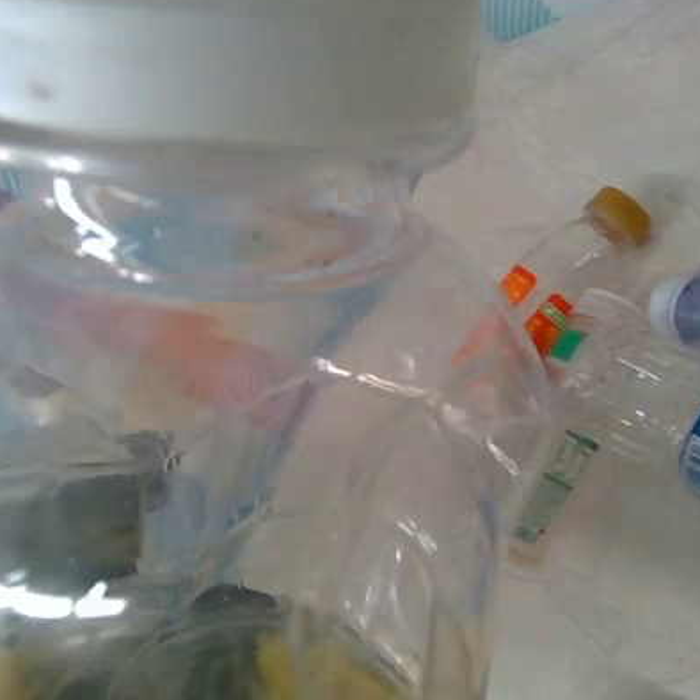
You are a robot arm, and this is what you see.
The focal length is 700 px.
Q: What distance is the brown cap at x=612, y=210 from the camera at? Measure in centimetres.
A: Maybe 42.5cm.
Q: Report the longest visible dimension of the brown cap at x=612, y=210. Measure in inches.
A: 1.6in end to end.
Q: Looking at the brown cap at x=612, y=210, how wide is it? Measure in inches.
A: Approximately 1.0in.
